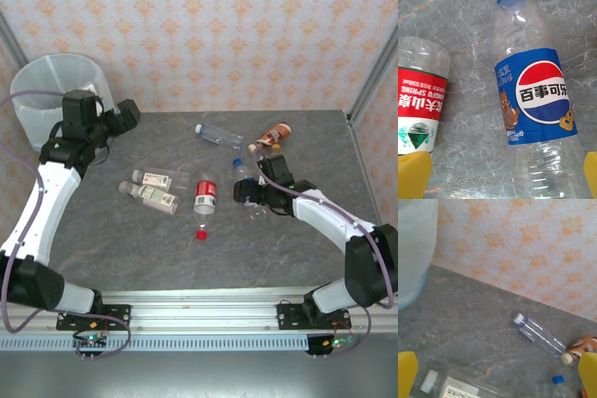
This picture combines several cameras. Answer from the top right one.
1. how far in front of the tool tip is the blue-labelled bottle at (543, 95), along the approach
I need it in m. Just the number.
0.049
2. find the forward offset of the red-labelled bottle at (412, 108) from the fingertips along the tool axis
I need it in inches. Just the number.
3.1
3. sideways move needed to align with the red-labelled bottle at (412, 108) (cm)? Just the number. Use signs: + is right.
-10.0
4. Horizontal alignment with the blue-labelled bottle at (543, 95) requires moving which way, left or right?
right
